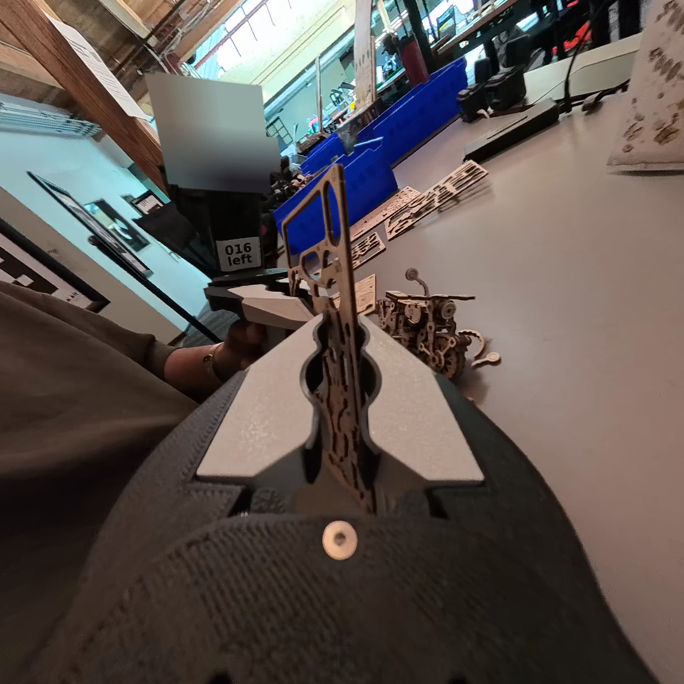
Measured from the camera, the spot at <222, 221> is 0.25 m away.
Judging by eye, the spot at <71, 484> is 0.21 m from the camera.
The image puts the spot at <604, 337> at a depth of 0.19 m.
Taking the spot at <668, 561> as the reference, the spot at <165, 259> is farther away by 4.49 m.
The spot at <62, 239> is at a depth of 3.13 m.
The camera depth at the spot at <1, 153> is 3.19 m.
